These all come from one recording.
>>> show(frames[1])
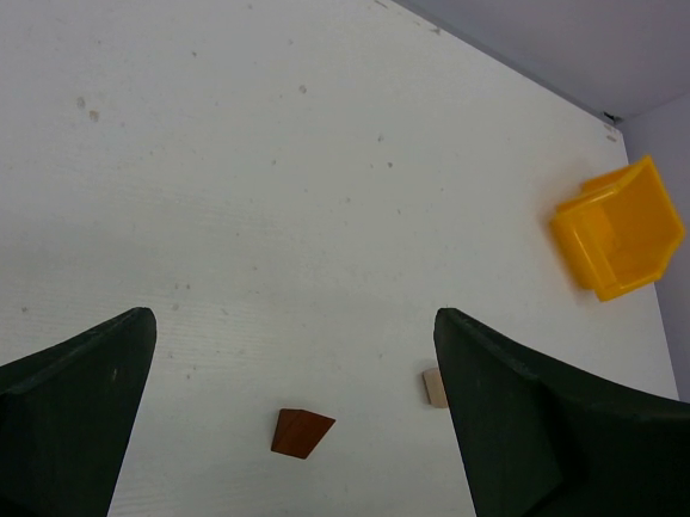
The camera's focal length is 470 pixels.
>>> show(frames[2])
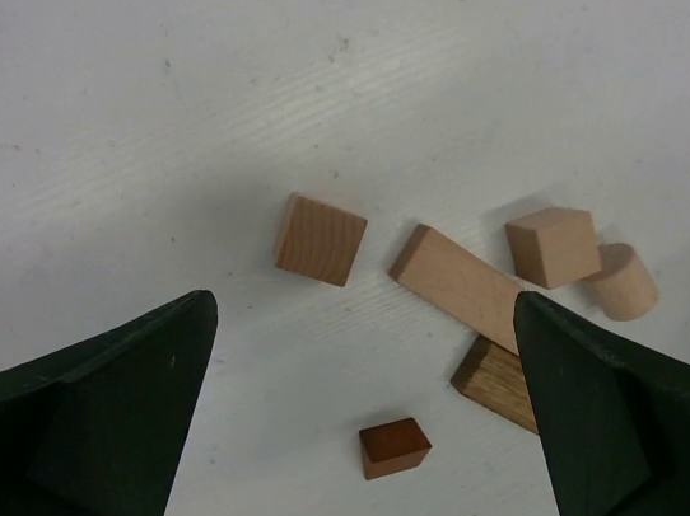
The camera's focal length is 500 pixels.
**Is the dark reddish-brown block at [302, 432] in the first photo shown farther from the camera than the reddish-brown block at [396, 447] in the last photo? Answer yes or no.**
yes

